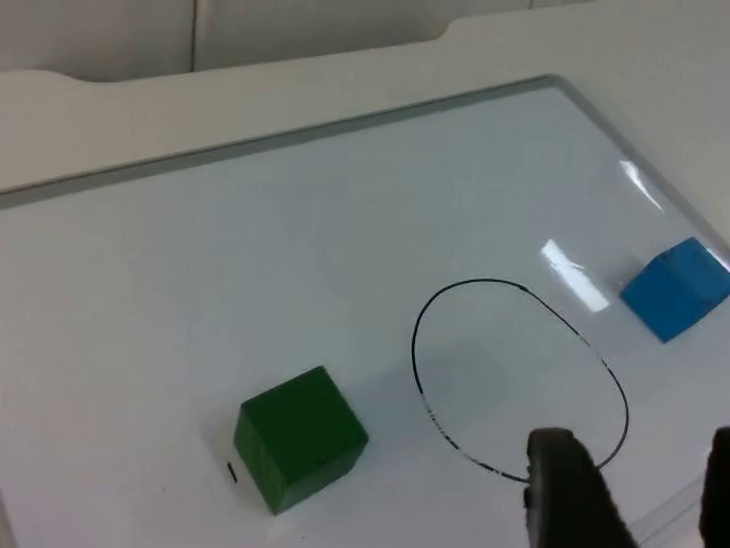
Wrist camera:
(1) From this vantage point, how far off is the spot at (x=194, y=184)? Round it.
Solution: about 50 cm
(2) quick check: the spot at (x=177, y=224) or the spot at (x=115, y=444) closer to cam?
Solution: the spot at (x=115, y=444)
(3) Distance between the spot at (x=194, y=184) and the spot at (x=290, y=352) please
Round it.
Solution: about 15 cm
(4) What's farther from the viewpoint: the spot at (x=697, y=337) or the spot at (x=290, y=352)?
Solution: the spot at (x=697, y=337)
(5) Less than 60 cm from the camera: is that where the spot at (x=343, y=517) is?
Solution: yes
